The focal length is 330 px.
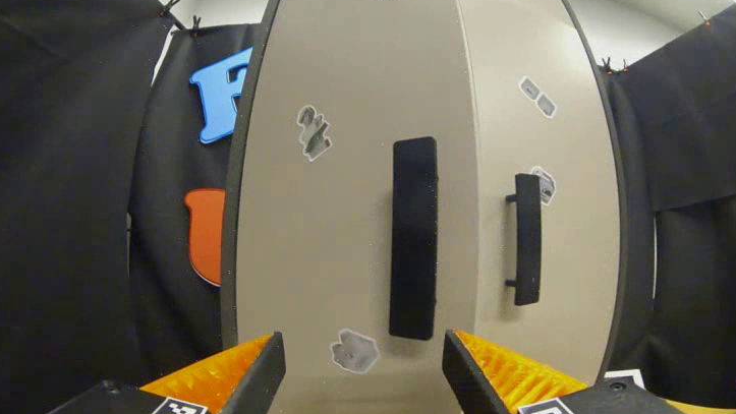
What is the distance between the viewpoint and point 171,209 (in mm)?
827

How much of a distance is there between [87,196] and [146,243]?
0.829 feet

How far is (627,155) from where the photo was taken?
2.956ft

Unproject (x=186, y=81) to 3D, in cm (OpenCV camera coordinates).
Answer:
(-61.9, -47.7, 90.8)

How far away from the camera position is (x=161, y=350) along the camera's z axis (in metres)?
0.75

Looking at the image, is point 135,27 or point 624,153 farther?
point 624,153

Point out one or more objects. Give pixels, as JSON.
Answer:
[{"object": "cabinet", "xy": [419, 229]}]

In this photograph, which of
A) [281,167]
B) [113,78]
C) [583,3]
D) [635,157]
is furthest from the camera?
[583,3]

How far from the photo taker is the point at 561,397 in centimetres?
7.2

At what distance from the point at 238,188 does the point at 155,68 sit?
2.999 ft

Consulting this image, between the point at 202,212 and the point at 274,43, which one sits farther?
the point at 202,212

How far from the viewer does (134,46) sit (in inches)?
27.52

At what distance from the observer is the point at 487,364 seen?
11.6 cm

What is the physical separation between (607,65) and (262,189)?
1428 millimetres

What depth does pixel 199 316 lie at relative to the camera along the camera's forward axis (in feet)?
2.67

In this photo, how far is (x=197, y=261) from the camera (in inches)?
32.66

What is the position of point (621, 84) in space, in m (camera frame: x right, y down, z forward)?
(1.040, -0.549, 0.938)

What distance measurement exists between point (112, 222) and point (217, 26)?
2.918ft
